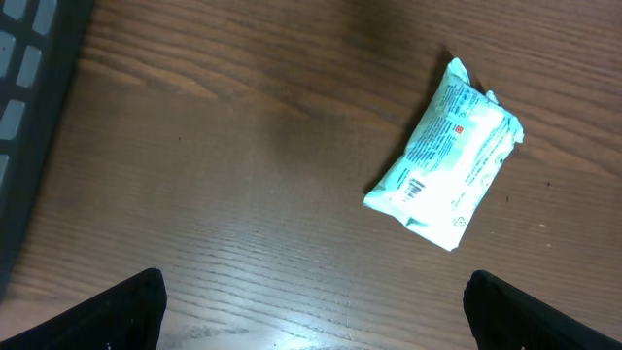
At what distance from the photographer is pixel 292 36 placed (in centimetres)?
26.2

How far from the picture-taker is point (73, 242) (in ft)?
0.834

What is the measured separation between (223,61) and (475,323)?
0.819ft

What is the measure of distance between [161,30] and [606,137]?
15.46 inches

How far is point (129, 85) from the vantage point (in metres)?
0.257

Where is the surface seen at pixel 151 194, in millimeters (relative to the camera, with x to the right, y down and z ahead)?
(-133, 15, 257)

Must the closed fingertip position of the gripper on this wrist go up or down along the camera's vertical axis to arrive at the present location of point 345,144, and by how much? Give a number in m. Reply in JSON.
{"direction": "up", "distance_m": 0.060}

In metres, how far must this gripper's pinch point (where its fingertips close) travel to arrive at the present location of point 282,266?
0.173

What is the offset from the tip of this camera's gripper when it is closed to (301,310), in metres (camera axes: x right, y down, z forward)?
(-0.009, 0.078, 0.166)

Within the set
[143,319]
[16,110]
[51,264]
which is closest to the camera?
[143,319]

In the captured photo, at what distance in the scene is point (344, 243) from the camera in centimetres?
26.4

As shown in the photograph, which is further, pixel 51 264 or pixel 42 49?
pixel 51 264

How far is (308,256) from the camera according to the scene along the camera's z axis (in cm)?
26.2

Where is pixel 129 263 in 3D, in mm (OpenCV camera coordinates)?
(-150, 72, 256)

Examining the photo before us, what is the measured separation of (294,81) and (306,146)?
2.17 inches

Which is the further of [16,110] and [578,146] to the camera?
[578,146]

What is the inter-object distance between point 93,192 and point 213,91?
0.128 m

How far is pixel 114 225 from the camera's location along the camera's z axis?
256 millimetres

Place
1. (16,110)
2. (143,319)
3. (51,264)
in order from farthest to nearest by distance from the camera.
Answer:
1. (51,264)
2. (16,110)
3. (143,319)

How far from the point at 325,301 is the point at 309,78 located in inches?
7.35

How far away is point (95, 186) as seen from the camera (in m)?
0.255

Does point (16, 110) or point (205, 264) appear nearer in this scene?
point (16, 110)

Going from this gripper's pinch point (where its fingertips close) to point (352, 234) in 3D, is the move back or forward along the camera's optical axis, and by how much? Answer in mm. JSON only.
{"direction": "forward", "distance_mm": 169}

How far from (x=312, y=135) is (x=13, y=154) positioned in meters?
0.208

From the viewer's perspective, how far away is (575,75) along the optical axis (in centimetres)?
27.3

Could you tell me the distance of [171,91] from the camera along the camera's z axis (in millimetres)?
258

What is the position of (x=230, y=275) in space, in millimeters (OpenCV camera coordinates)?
(-68, 82, 260)
